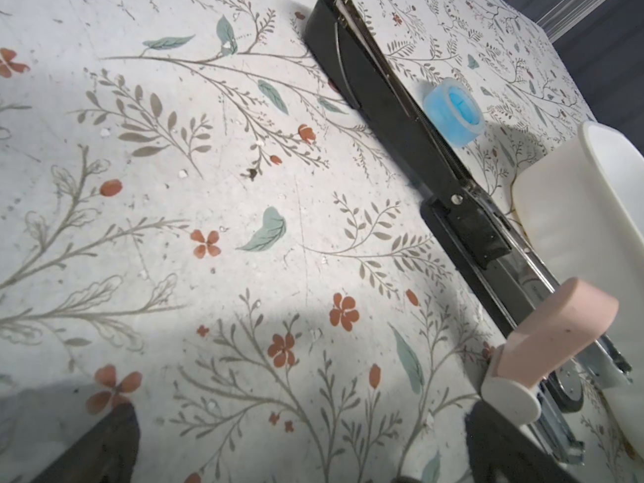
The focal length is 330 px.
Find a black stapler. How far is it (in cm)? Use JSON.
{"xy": [402, 114], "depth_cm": 20.0}
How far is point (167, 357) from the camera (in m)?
0.111
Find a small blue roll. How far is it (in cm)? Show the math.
Position in the image: (454, 112)
Endpoints: (434, 86), (475, 139)
Size in the image = √((475 − 434)² + (139 − 86)²) = 67 px
True size ≈ 5.0 cm
Depth = focal length × true size / size in the image = 330 × 5.0 / 67 = 24.6 cm
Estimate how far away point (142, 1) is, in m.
0.164
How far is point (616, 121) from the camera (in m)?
0.616
